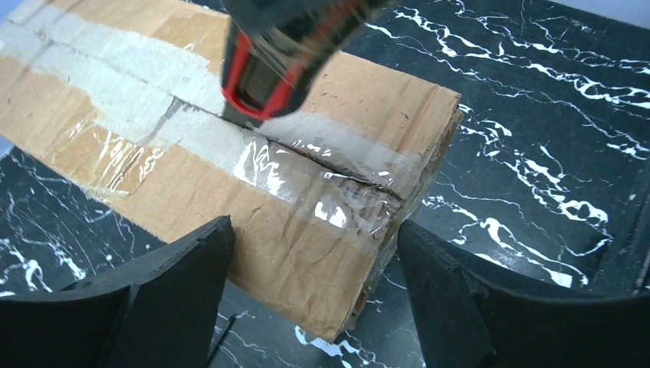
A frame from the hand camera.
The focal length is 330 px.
Q: Could you tell me how far to the left or right the cutter at (264,73) is from the fingers? Give it in m.
A: 0.016 m to the left
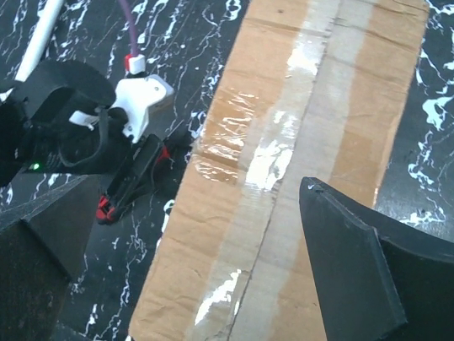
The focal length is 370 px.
Q: Could you tell me how far to the left or right the box at (303,147) is from the fingers?
A: 0.071 m to the right B: 0.071 m to the left
A: A
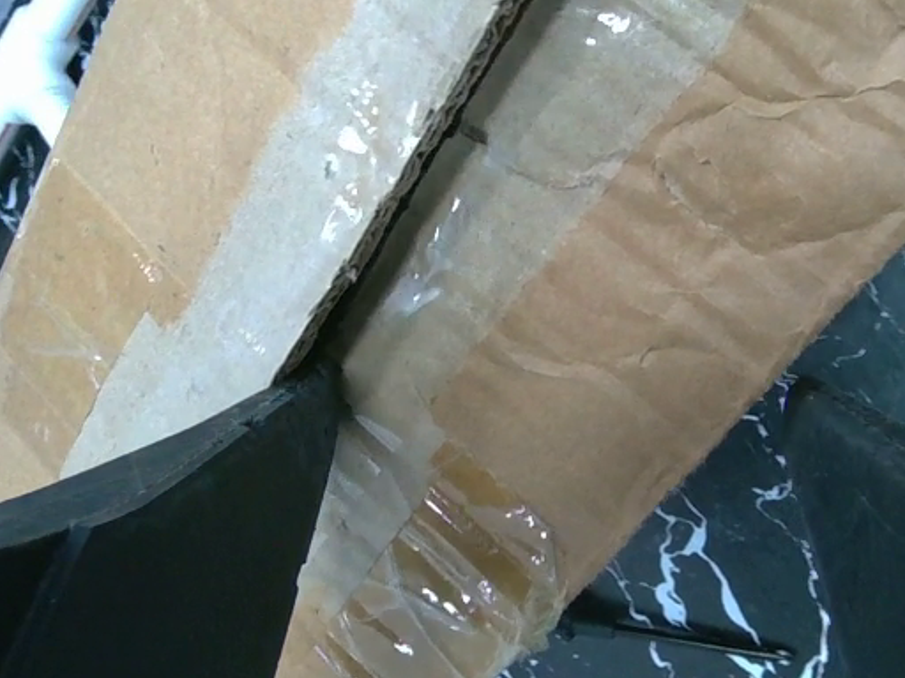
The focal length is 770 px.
Q: Could you tell me how far to the left or right the box at (684,207) is from the fingers? Give it in m.
A: 0.019 m to the right
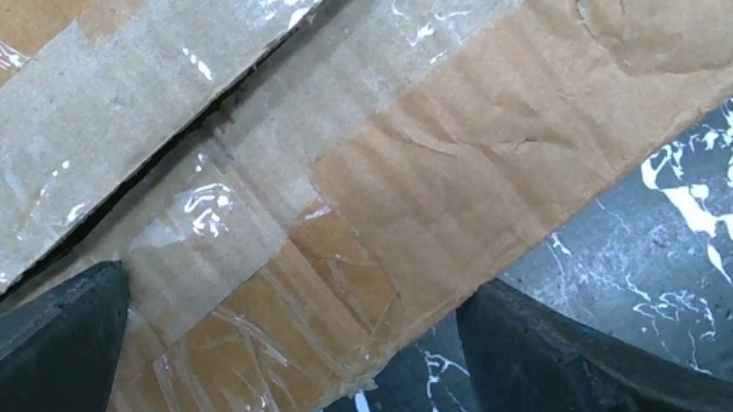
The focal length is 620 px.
Q: Could you tell me how far to the left or right the box at (477,100) is from the fingers?
A: 0.035 m to the right B: 0.035 m to the left
A: A
